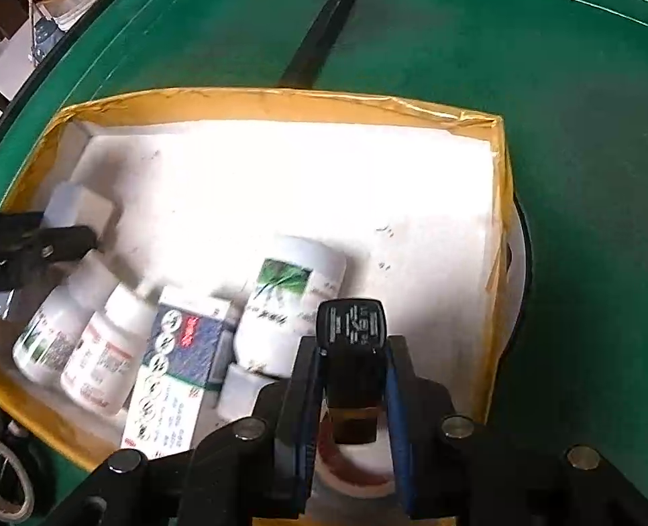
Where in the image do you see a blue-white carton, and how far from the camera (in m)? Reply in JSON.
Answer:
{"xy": [178, 373], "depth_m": 0.152}

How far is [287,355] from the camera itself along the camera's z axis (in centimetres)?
15.1

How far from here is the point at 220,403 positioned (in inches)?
5.88

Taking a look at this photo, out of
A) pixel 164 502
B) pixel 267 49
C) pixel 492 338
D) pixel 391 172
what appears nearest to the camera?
pixel 164 502

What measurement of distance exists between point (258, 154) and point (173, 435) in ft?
0.488

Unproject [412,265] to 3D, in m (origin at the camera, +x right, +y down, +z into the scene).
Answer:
(0.039, 0.001, 0.178)

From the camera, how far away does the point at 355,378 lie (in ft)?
0.363

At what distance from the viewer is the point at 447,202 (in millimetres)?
182

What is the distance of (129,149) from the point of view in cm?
24.7

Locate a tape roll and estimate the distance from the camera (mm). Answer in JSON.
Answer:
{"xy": [355, 467], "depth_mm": 152}

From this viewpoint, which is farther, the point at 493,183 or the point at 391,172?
the point at 391,172

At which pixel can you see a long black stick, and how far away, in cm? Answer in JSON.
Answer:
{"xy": [322, 35], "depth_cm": 24.1}

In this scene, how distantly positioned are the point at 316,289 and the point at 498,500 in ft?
0.361

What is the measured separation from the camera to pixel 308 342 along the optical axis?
11.7 cm

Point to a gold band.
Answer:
(353, 366)

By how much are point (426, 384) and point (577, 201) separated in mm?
144

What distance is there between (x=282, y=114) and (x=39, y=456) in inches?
10.06

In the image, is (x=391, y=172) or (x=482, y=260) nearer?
(x=482, y=260)

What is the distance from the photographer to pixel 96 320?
174 millimetres

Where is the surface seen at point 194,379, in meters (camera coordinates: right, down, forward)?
(-0.050, 0.045, 0.149)

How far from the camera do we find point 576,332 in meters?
0.156
